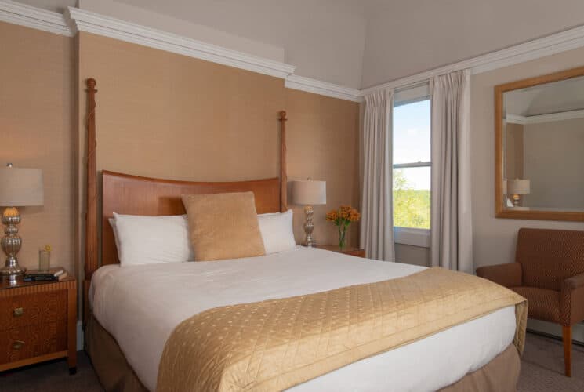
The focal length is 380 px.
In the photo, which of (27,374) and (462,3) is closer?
(27,374)

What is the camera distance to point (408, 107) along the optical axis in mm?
4656

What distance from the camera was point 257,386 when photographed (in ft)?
3.84

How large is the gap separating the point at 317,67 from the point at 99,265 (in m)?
3.18

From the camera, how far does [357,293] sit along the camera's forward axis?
1.84 m

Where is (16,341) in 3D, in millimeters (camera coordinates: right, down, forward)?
(-1754, 927, 2451)

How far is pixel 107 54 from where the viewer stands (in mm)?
3121

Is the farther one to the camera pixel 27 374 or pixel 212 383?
pixel 27 374

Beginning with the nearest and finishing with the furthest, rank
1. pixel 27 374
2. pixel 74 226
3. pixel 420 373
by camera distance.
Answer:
pixel 420 373 < pixel 27 374 < pixel 74 226

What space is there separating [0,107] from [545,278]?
4477mm

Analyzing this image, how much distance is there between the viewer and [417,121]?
4562mm

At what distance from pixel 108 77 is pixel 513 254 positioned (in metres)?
3.91

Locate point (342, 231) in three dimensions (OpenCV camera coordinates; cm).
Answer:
(64, 45, 488)

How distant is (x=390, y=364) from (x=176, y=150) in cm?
268

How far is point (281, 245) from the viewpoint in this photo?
11.1 feet

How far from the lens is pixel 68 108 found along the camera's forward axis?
10.2 feet

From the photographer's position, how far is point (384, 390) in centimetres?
146

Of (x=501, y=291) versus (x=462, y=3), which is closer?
(x=501, y=291)

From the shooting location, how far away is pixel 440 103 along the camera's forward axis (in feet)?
13.5

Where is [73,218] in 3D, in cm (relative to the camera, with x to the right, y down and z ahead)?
(-178, 18, 312)

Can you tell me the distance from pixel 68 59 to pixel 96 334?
7.08 ft

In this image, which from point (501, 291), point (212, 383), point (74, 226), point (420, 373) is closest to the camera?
point (212, 383)

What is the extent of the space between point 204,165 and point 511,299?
2.69 metres
